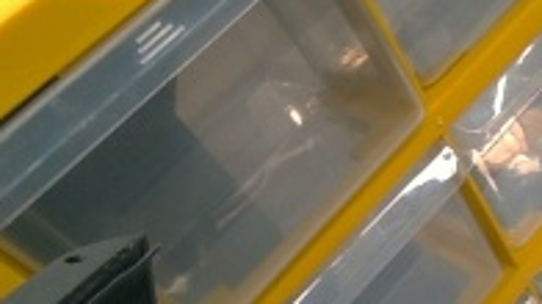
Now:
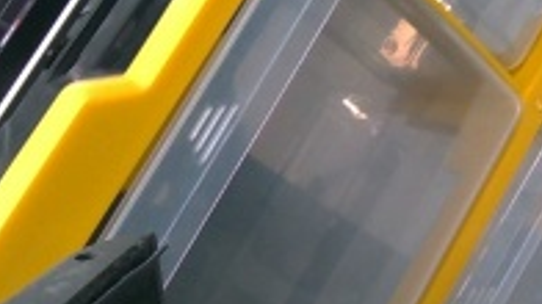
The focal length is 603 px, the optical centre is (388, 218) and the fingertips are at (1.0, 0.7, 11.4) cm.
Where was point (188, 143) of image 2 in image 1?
[135, 44]
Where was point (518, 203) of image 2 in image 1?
[403, 198]
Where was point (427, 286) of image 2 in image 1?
[303, 248]
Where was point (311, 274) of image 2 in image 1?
[203, 225]
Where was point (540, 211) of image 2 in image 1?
[419, 209]
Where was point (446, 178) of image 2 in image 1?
[345, 162]
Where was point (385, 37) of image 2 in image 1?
[332, 44]
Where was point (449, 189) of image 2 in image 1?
[344, 171]
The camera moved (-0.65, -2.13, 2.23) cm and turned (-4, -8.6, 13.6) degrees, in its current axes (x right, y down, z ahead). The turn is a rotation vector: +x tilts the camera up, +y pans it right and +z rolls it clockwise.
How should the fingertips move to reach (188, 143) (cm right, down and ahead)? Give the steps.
Same point in image 1: (135, 44)
Lens distortion: small
Corrected for the turn = (135, 44) rotated by (4, 8.6, -13.6) degrees = (195, 61)
Disparity in y = 61 - 143 = -82 px
Pixels from centre = 61 - 218 = -157 px
Depth = (focal length * move down - pixels from centre * move ahead) / disparity = (603 * (-2.13) - (-157) * 2.23) / (-82) = (-1284.39 - (-350.11)) / (-82) = -934.28 / (-82) = 11.4 cm
Right of the camera = (x - centre x) * depth / focal length = (188 - 388) * 11.4 / 603 = -3.8 cm
Down from the camera = (y - centre y) * depth / focal length = (143 - 218) * 11.4 / 603 = -1.4 cm
From the fingertips = (right, down, depth) - fingertips = (-3.8, -1.4, 11.4) - (1.0, 0.7, 11.4) = (-4.8, -2.1, 0.0) cm
Is that point where the fingertips would close? no
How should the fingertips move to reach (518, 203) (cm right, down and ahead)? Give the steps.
Same point in image 1: (403, 198)
Lens distortion: small
Corrected for the turn = (403, 198) rotated by (4, 8.6, -13.6) degrees = (484, 142)
Disparity in y = 142 - 203 = -61 px
Pixels from centre = 142 - 218 = -76 px
Depth = (focal length * move down - pixels from centre * move ahead) / disparity = (603 * (-2.13) - (-76) * 2.23) / (-61) = (-1284.39 - (-169.48)) / (-61) = -1114.91 / (-61) = 18.3 cm
Right of the camera = (x - centre x) * depth / focal length = (518 - 388) * 18.3 / 603 = 3.9 cm
Down from the camera = (y - centre y) * depth / focal length = (203 - 218) * 18.3 / 603 = -0.5 cm
From the fingertips = (right, down, depth) - fingertips = (3.9, -0.5, 18.3) - (1.0, 0.7, 11.4) = (2.9, -1.2, 6.9) cm
Is that point where the fingertips would close? no
